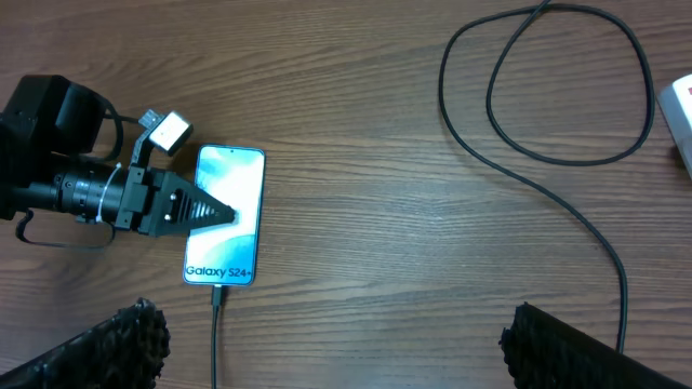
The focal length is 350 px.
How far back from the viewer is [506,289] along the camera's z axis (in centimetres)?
35.8

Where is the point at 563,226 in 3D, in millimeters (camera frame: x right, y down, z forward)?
(229, 35, 360)

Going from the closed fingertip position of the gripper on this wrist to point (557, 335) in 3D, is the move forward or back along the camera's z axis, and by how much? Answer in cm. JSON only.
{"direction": "back", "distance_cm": 1.9}

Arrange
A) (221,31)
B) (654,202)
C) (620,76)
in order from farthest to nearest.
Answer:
(221,31), (620,76), (654,202)

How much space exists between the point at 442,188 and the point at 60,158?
383 millimetres

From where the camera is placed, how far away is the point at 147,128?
0.362 metres

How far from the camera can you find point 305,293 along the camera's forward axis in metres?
0.390

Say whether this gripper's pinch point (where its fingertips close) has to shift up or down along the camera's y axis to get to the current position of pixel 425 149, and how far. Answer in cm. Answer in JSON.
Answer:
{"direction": "up", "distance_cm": 8.4}

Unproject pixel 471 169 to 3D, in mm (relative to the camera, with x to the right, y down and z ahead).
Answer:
(143, -26, 387)

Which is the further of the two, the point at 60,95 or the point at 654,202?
the point at 654,202

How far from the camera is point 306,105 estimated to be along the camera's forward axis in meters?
0.433

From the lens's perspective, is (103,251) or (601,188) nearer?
(601,188)

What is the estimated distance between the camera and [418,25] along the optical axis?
427 mm

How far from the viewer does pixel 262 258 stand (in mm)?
406

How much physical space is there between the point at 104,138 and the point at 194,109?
5.38 inches

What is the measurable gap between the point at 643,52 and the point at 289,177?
415 mm

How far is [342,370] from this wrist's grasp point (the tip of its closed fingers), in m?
0.313

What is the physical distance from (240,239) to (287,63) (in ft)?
0.753

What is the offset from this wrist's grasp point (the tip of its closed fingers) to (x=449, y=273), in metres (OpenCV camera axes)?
(0.113, 0.051, 0.275)

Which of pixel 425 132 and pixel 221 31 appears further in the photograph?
pixel 221 31

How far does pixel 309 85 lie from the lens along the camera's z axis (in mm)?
438

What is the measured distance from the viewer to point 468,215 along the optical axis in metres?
0.378

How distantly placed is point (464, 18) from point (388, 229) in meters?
0.269

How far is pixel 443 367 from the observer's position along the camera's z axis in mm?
353

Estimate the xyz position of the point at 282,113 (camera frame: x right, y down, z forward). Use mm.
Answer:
(-75, -98, 437)

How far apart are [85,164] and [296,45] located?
0.901 feet

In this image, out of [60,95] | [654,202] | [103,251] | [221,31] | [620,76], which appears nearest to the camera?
[60,95]
